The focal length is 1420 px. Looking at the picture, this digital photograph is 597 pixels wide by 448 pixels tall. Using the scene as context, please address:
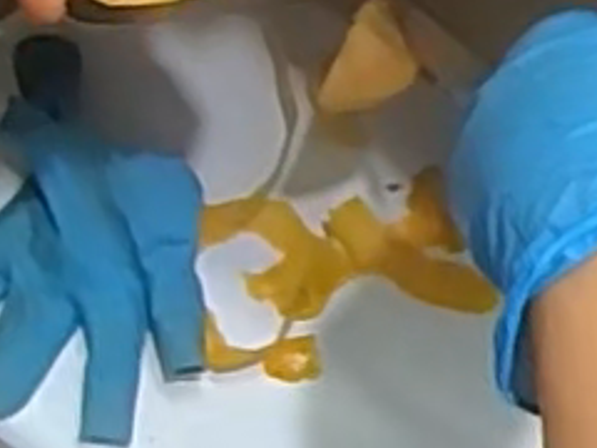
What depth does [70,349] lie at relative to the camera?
1.747ft

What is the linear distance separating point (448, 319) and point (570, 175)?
27.4 centimetres

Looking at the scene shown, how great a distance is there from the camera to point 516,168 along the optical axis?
0.295m

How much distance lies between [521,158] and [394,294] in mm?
258

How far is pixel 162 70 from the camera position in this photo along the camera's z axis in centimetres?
57.2

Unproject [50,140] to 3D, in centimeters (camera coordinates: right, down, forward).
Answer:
(-9.0, -3.0, 52.5)

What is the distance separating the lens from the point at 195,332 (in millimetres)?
528

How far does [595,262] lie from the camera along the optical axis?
0.872 ft

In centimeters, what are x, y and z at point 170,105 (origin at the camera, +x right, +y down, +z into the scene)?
(-5.1, -4.7, 57.1)

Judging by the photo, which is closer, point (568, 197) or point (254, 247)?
point (568, 197)

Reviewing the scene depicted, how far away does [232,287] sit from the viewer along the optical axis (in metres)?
0.549

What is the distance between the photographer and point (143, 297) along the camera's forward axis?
53.0cm

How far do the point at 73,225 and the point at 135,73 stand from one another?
0.079 m

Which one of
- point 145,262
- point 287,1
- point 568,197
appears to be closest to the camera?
point 568,197

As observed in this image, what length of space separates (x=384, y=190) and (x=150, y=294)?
0.104 m

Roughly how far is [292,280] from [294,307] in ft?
0.036

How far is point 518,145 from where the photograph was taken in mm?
301

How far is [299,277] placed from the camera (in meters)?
0.551

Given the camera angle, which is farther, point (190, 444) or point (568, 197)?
point (190, 444)

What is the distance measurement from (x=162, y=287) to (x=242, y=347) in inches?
1.66

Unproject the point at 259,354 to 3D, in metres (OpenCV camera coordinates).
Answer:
(-0.015, 0.050, 0.545)

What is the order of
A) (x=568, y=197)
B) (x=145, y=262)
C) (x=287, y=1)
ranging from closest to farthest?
(x=568, y=197)
(x=145, y=262)
(x=287, y=1)
